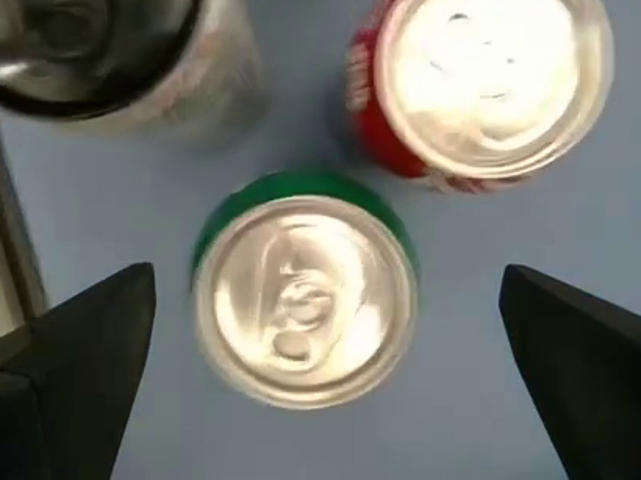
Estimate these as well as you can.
the green aluminium Sprite can at <305, 268> real width (cm): 5.3
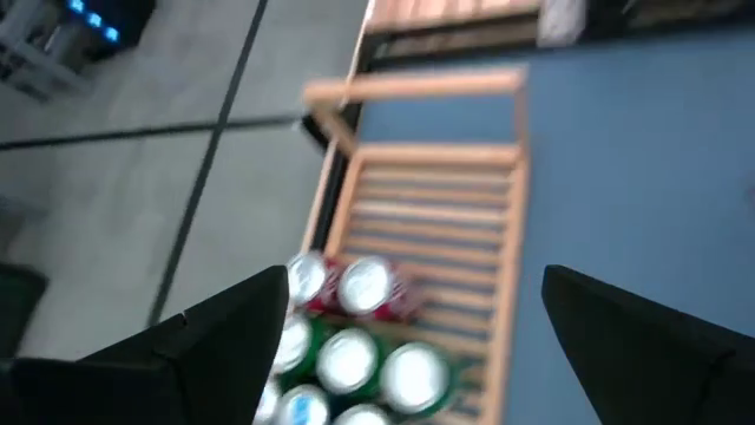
the red can at <379, 291> real width (cm): 5.9
